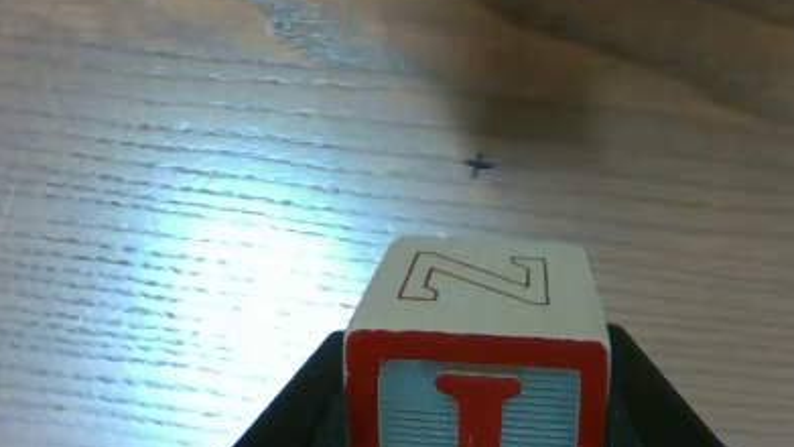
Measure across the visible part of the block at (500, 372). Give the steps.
Real size ≈ 2.9 cm
Endpoints: (346, 372), (608, 372)
Size in the image = 608 - 346 = 262 px
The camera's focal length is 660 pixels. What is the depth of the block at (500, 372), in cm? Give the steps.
Depth = focal length × real size / size in the image = 660 × 2.9 / 262 = 7.3 cm
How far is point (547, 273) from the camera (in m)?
0.09
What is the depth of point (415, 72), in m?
0.14
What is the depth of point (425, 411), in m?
0.07
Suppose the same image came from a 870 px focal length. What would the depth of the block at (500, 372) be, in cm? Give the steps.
Depth = focal length × real size / size in the image = 870 × 2.9 / 262 = 9.6 cm
